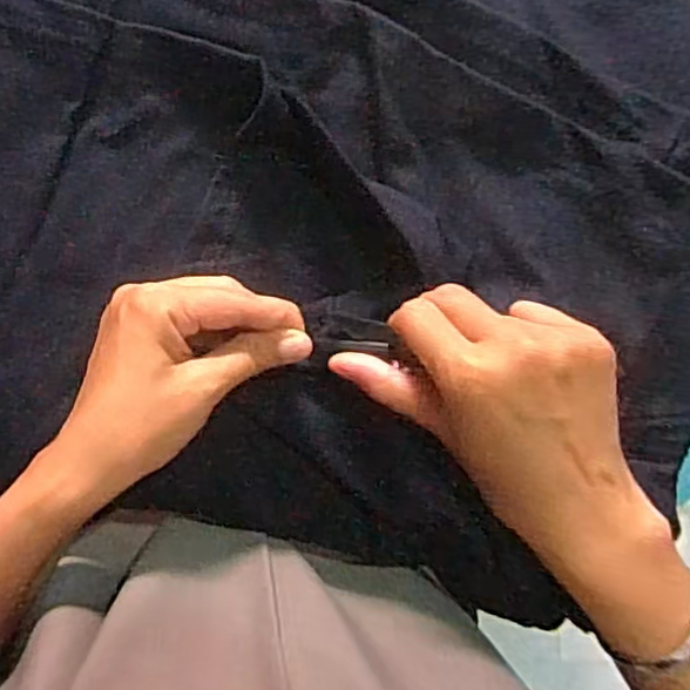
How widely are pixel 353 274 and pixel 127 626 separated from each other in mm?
183

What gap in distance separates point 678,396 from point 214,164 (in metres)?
0.255

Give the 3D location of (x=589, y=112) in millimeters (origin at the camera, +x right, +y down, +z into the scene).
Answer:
(117, -118, 378)

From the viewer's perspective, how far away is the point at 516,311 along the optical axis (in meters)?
0.350

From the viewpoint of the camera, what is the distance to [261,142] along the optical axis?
14.00 inches

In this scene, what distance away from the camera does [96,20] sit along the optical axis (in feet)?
1.123

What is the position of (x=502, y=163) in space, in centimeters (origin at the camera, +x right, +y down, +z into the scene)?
(7.5, -9.2, 37.6)

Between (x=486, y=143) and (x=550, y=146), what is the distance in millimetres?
31

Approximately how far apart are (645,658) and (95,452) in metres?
0.238

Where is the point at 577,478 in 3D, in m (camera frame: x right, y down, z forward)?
(0.088, 0.050, 0.323)

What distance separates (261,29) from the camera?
0.354 m

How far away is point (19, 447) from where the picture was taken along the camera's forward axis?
1.139 ft

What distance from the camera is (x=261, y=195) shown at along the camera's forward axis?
36.0cm

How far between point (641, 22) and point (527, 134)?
8.9 centimetres

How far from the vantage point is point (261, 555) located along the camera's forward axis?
36.5 centimetres

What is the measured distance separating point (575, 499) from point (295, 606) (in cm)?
12.1

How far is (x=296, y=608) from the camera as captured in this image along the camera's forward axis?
31.6 cm

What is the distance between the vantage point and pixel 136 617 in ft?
0.948
